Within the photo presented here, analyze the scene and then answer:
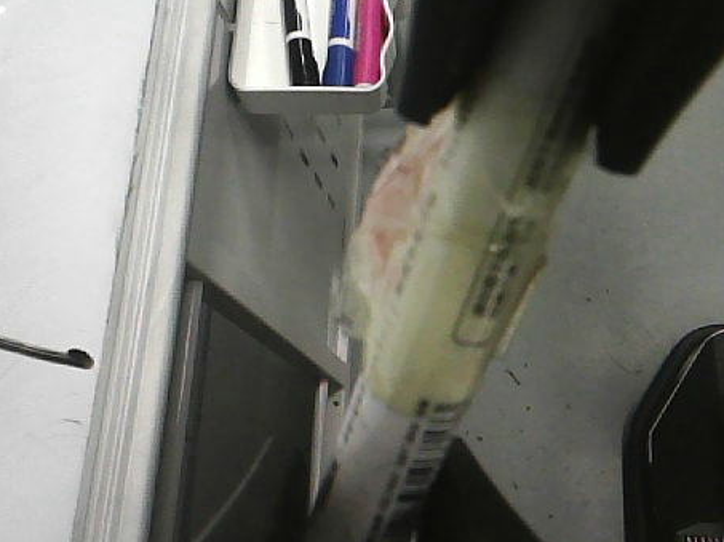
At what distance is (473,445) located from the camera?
39.72 inches

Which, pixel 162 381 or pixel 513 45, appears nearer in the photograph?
pixel 513 45

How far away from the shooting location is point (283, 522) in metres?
0.087

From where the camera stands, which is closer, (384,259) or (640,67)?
(640,67)

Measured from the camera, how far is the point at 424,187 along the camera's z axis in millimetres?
92

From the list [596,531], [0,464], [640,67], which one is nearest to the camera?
[640,67]

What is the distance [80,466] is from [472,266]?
0.549 ft

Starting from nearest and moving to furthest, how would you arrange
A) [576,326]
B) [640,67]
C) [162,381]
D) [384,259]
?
[640,67] < [384,259] < [162,381] < [576,326]

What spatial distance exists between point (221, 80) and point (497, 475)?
2.372ft

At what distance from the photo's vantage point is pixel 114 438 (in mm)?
225

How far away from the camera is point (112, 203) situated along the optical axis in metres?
0.240

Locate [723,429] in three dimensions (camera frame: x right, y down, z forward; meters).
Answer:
(0.378, 0.165, 0.827)

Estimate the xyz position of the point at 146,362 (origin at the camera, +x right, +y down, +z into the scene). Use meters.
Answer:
(-0.064, 0.027, 0.234)

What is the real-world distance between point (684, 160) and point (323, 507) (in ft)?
3.567

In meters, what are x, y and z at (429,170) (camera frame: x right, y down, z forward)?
(0.008, -0.012, 0.092)

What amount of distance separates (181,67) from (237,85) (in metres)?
0.158

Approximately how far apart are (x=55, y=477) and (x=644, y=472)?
30.83 inches

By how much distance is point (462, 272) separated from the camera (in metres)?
0.090

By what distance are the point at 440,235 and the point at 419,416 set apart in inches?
0.94

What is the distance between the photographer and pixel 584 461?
97.8cm

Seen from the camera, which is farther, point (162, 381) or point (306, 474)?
point (162, 381)

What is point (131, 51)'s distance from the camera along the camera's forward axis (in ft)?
0.834

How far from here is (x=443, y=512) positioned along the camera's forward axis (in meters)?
0.094
